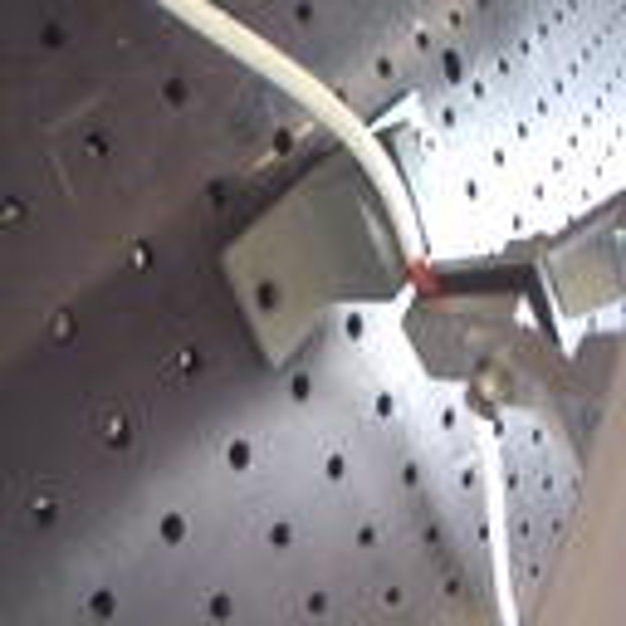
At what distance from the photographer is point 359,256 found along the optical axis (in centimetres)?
13.7

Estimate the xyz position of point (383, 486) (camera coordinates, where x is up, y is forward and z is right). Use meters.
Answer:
(-0.044, 0.172, 0.023)

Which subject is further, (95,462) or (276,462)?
(276,462)

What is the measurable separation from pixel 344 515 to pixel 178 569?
0.186 feet

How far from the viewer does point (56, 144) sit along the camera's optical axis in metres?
0.109

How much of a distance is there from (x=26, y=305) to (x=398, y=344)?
117mm

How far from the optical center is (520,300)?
111mm

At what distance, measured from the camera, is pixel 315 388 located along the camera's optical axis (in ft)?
0.506

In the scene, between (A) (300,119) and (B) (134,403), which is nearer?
(B) (134,403)

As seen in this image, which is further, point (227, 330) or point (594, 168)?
point (594, 168)

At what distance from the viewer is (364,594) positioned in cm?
16.8

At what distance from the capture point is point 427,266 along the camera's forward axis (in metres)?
0.132

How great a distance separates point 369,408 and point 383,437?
11mm

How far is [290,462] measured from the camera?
14.9 centimetres

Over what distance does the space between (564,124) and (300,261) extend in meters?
0.183

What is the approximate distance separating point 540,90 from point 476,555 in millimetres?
170

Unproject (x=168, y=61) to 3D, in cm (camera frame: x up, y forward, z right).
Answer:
(5.1, 12.5, -3.9)

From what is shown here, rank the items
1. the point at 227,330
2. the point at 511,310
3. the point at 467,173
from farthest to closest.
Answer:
the point at 467,173
the point at 227,330
the point at 511,310

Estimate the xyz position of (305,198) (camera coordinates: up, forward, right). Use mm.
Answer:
(25, 142, -3)

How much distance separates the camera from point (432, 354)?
132 mm

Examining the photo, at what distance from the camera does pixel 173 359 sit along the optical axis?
0.128 metres

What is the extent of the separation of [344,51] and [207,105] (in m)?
0.052

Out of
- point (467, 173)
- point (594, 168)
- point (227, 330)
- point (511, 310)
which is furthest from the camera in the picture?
point (594, 168)
